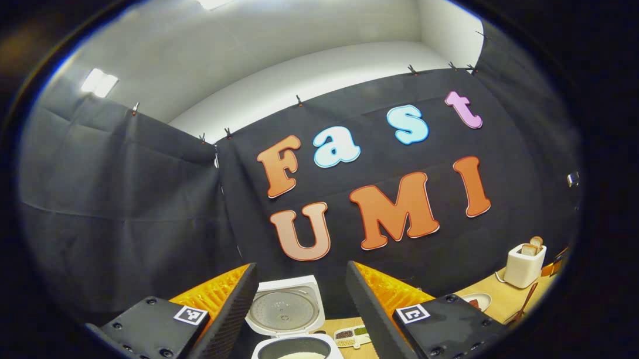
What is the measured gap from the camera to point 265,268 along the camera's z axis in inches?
38.18

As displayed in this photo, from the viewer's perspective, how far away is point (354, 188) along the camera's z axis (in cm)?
85.6

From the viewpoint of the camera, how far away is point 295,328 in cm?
39.2

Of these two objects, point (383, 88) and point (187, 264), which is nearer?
point (187, 264)

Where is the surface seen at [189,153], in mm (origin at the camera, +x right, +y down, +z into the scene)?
(-851, -214, 1017)

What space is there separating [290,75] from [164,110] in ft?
5.838

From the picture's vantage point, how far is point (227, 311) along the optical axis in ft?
0.224

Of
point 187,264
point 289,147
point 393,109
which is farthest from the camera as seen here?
point 289,147

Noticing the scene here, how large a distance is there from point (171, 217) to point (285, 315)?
0.712 meters

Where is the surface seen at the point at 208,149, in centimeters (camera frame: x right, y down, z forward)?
(-84.3, -28.1, 125.1)

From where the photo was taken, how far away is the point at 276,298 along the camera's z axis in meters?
0.402

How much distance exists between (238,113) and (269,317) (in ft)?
5.774

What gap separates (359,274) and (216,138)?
179.3 centimetres

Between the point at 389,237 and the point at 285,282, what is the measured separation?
1.673 feet

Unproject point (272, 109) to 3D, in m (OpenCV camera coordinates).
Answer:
(-0.378, -0.675, 1.451)

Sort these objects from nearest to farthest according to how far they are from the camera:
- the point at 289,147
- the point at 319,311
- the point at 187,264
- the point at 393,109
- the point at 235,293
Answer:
the point at 235,293 → the point at 319,311 → the point at 187,264 → the point at 393,109 → the point at 289,147

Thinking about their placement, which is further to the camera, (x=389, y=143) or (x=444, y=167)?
(x=389, y=143)

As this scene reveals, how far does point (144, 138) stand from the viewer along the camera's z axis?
0.650 m

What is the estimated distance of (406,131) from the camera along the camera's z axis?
0.830 metres

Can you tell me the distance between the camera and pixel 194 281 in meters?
0.598

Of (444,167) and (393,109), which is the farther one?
(393,109)

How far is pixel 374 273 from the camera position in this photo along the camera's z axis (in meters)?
0.121

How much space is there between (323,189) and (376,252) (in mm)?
424
